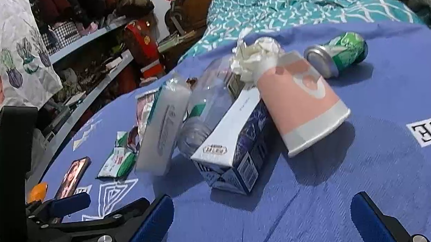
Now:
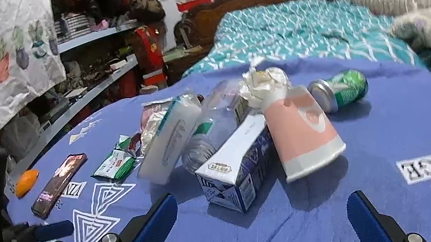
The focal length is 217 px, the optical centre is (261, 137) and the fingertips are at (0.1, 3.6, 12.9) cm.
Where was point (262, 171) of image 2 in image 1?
[262, 148]
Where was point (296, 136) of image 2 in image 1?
[293, 105]
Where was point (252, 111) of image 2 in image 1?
[246, 85]
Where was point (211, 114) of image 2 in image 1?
[205, 95]
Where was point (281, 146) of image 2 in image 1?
[278, 118]
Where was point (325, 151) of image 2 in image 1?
[328, 118]
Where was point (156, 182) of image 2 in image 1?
[155, 173]
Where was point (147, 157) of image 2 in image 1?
[142, 149]
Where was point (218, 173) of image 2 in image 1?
[213, 156]
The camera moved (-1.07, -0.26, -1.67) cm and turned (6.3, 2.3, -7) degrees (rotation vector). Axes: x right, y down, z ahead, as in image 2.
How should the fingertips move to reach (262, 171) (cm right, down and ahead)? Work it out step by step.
Match in image 1: (262, 148)
Lens distortion: small
With the camera's turn undone = (262, 148) rotated by (-6.3, -2.3, 7) degrees = (250, 172)
Shift in x = 250 - 262 = -12 px
Pixels from centre = 250 - 261 = -11 px
Depth = (focal length · move right - pixels from centre · move ahead) / shift = (217 · (-1.07) - (-11) · (-1.67)) / (-12) = (-232.19 - 18.37) / (-12) = -250.56 / (-12) = 20.9 cm
Right of the camera = (x - centre x) · depth / focal length = (262 - 261) · 20.9 / 217 = 0.1 cm
Down from the camera = (y - centre y) · depth / focal length = (171 - 137) · 20.9 / 217 = 3.3 cm
From the fingertips = (right, down, depth) - fingertips = (0.1, 3.3, 20.9) - (0.1, 3.6, 12.9) = (0.0, -0.3, 8.0) cm
Between the fingers? no
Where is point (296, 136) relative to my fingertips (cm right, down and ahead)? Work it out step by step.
Match in image 1: (293, 105)
Lens distortion: small
With the camera's turn undone = (293, 105) rotated by (-6.3, -2.3, 7) degrees = (286, 133)
Shift in x = 286 - 296 = -10 px
Pixels from centre = 286 - 261 = 25 px
Depth = (focal length · move right - pixels from centre · move ahead) / shift = (217 · (-1.07) - 25 · (-1.67)) / (-10) = (-232.19 - (-41.75)) / (-10) = -190.44 / (-10) = 19.0 cm
Right of the camera = (x - centre x) · depth / focal length = (296 - 261) · 19.0 / 217 = 3.1 cm
Down from the camera = (y - centre y) · depth / focal length = (136 - 137) · 19.0 / 217 = -0.1 cm
From the fingertips = (right, down, depth) - fingertips = (3.1, -0.1, 19.0) - (0.1, 3.6, 12.9) = (3.0, -3.7, 6.1) cm
Between the fingers? no
